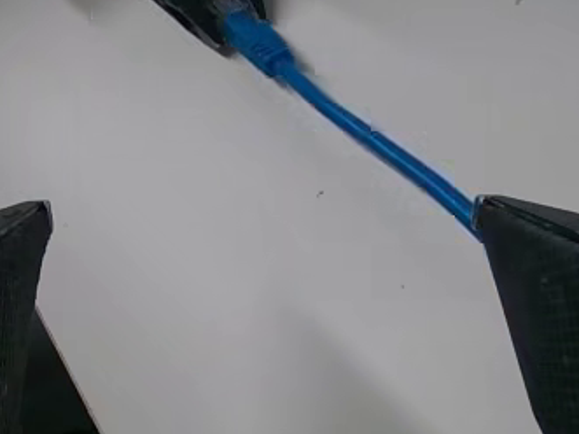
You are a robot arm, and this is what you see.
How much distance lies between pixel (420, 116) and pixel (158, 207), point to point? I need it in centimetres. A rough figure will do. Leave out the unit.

8

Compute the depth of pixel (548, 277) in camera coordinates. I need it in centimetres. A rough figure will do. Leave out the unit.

9

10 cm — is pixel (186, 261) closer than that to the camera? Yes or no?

No

